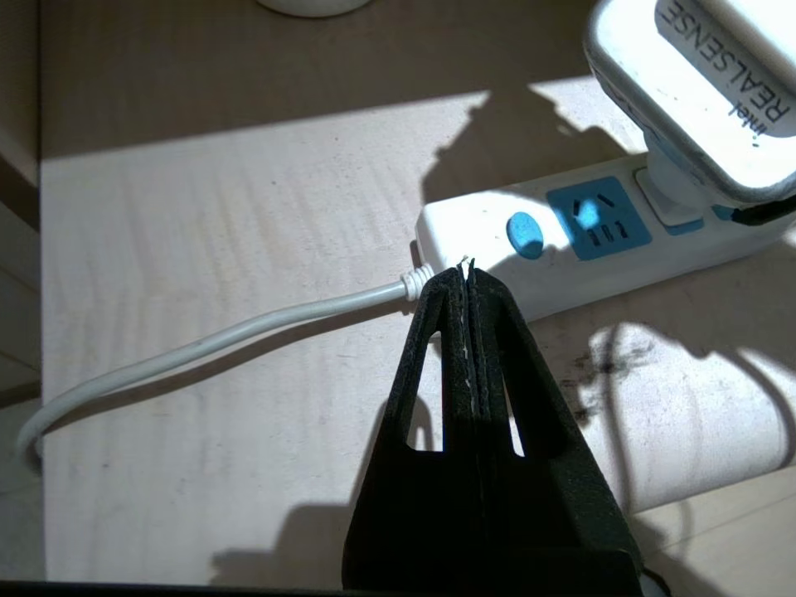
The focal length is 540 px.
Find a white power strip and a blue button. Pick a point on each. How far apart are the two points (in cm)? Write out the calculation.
White power strip: at (568, 233), depth ≈ 21.1 cm
Blue button: at (524, 230), depth ≈ 20.5 cm
Offset in the image plane ≈ 1.8 cm
Depth offset = 21.1 − 20.5 = 0.6 cm
Straight-line distance = √(offset in the image plane² + depth offset²) = √(1.8² + 0.6²) = 1.9 cm
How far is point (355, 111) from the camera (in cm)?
27.9
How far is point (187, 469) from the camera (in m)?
0.21
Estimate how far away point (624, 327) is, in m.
0.24
